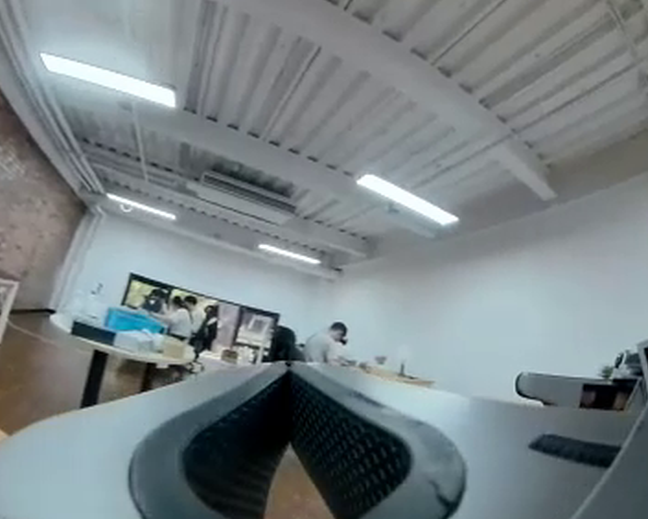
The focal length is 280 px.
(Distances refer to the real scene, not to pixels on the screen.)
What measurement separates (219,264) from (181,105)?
11.047 ft

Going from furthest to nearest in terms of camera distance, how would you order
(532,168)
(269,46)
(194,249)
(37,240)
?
1. (194,249)
2. (37,240)
3. (532,168)
4. (269,46)

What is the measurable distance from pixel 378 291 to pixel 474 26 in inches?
159.15

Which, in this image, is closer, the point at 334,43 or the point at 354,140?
the point at 334,43

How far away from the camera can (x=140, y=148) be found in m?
2.58

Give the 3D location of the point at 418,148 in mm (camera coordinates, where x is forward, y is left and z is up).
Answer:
(2599, -971, 1088)

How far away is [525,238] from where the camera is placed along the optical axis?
277.7 cm

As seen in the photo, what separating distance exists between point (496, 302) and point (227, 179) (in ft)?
11.80

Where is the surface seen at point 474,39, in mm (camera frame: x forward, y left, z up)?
(1402, -1044, 1398)

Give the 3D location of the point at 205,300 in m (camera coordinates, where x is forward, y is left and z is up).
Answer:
(5.039, 2.237, -0.837)

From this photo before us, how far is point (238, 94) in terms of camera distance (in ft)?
7.15

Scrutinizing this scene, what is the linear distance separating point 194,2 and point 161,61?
2.439 ft

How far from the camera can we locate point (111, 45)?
1582 mm

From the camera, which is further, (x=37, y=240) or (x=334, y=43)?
(x=37, y=240)

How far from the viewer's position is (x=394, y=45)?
1505mm

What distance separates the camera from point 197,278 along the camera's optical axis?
5.01 metres

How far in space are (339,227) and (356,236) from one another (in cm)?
47.4

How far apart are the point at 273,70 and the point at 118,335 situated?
2.17 meters

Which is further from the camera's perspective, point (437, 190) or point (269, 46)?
point (437, 190)

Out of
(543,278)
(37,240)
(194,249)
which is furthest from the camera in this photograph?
(194,249)

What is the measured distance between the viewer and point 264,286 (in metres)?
5.60

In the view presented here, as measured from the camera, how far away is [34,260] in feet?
9.92

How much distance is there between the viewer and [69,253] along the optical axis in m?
3.94
